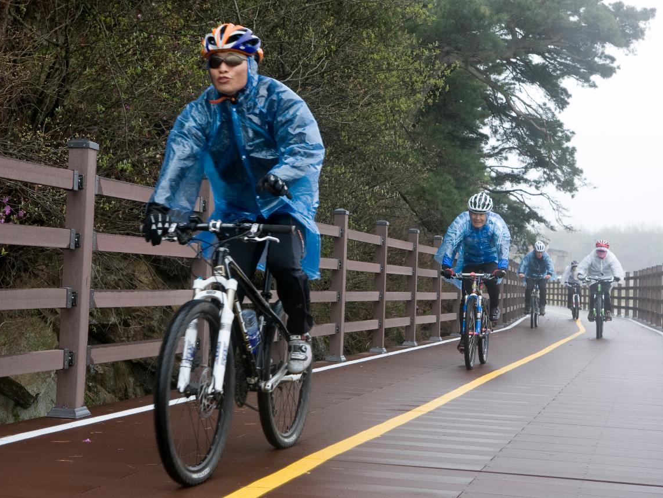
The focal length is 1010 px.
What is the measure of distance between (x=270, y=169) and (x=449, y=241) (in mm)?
6521

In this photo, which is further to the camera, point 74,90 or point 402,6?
point 402,6

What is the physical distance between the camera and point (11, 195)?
30.3 feet

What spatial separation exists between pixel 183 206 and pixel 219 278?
22.9 inches

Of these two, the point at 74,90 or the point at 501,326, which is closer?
the point at 74,90

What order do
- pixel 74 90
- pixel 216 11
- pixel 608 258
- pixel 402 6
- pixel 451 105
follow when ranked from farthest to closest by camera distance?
pixel 451 105 > pixel 608 258 > pixel 402 6 > pixel 216 11 > pixel 74 90

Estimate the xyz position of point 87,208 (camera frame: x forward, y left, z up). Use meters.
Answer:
(6.41, 1.55, 0.26)

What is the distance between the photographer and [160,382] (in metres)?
4.03

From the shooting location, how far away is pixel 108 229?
10468 mm

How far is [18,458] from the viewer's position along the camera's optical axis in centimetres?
489

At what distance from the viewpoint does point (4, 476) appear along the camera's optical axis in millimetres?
4454

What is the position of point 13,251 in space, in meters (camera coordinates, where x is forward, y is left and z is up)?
(9.46, 3.00, -0.03)

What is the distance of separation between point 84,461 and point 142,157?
6202 mm

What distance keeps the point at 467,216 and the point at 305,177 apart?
690cm

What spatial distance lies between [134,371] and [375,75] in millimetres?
6463

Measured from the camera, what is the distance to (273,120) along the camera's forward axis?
5.07m

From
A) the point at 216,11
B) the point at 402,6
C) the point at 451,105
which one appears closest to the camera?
the point at 216,11

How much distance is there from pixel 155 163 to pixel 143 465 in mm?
6746

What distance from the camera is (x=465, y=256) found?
39.6 ft

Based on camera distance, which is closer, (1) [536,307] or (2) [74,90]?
(2) [74,90]

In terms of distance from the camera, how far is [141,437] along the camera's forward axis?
18.5ft

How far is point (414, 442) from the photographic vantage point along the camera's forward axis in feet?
19.0

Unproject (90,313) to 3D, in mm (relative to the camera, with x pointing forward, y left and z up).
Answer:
(10209, 2445, -657)
